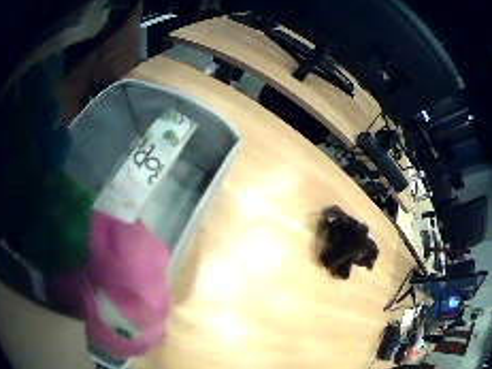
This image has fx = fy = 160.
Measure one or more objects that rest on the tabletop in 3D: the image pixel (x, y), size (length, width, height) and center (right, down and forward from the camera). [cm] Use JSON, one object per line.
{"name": "dark brown plush toy", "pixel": [346, 242], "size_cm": [21.1, 12.8, 11.4], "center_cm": [25.2, 15.6, 33.2]}

